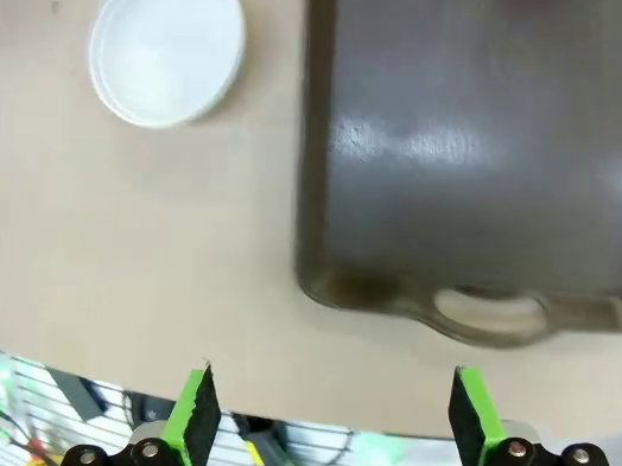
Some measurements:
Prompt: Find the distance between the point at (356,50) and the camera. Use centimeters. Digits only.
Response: 27.4

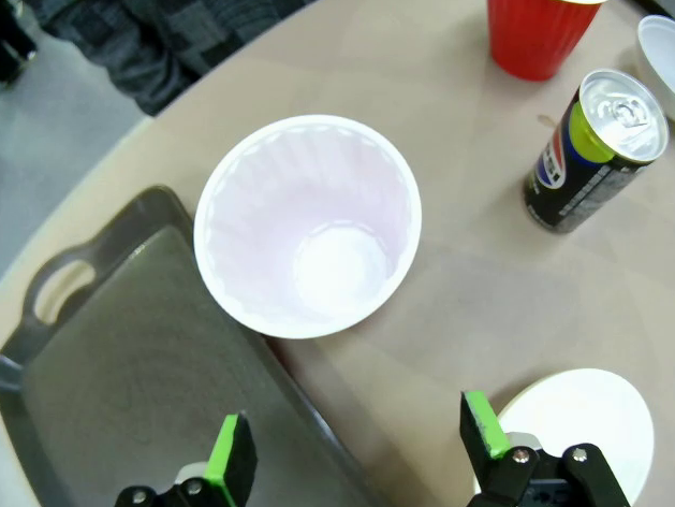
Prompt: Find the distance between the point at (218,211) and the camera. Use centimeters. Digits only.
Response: 17.2

